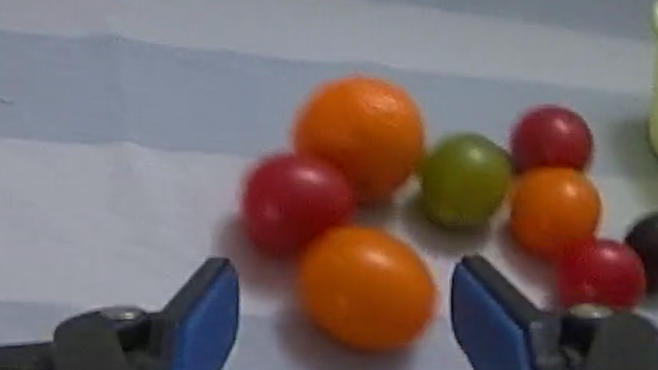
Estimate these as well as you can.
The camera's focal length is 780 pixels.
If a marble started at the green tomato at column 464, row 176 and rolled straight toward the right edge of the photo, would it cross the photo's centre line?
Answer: No
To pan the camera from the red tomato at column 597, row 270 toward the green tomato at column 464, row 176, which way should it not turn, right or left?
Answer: Right
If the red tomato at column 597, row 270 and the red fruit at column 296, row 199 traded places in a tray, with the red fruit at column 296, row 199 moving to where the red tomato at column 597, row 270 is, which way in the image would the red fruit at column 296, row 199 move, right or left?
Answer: Right
